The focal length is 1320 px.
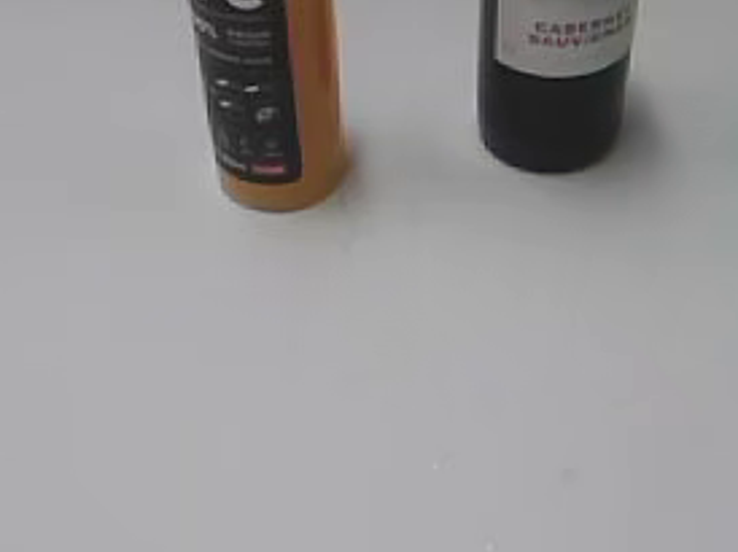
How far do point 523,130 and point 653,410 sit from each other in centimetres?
13.3

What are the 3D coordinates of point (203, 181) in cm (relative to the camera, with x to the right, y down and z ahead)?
(-6.8, -3.9, 54.8)

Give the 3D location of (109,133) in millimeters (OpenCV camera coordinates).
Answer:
(-111, -61, 570)

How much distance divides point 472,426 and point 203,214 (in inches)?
5.94

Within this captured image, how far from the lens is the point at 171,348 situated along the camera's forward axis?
0.48 meters

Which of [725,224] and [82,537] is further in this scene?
[725,224]

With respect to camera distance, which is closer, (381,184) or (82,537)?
(82,537)

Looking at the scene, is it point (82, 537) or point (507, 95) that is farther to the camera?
point (507, 95)

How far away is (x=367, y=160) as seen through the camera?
557 millimetres

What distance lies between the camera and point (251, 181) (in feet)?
1.71

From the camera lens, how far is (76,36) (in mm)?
622

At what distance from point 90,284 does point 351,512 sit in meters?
0.15

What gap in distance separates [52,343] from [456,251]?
157 mm

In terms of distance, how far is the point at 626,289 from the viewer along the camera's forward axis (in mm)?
499

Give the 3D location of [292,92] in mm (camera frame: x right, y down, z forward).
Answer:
(-28, -68, 493)

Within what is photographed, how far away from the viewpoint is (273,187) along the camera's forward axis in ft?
1.72

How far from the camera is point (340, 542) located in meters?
0.42

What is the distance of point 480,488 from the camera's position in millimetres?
433

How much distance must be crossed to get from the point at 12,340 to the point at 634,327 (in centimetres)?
22.8

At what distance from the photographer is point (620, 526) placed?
1.382 feet

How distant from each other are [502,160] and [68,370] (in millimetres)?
199
